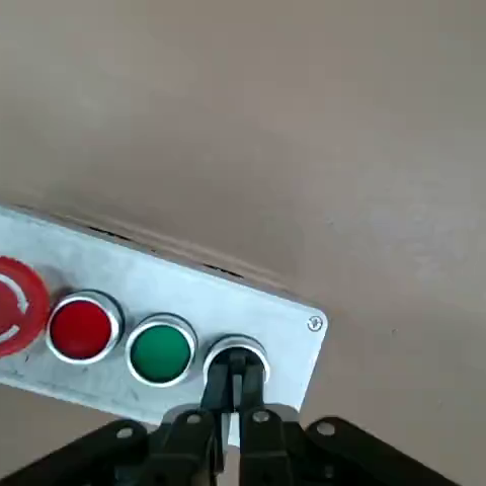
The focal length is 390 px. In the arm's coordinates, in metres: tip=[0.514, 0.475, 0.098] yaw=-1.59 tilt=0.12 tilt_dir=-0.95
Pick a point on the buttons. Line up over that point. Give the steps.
Buttons: pixel (160, 349)
Going straight down, the gripper lands at: (234, 327)
Error right in the picture ≈ -0.032 m
Error up in the picture ≈ 0.011 m, ignoring height (the point only appears below the landing spot because of the viewpoint)
Picture right, in the arm's axes = (cos(yaw), sin(yaw)) = (cos(-1.59), sin(-1.59)) = (-0.019, -1.000)
Picture up, in the arm's axes = (-sin(yaw), cos(yaw)) = (1.000, -0.019)
Move = error right × picture right + error up × picture up = -0.032 × (-0.019, -1.000) + 0.011 × (1.000, -0.019) = (0.012, 0.032) m
New position = tip + move = (0.514, 0.475) + (0.012, 0.032) = (0.526, 0.507) m
Length of the move = √(0.012² + 0.032²) = 0.034 m
Lined up to begin with (within 0.02 m)? 0.034 ≥ 0.02, so no
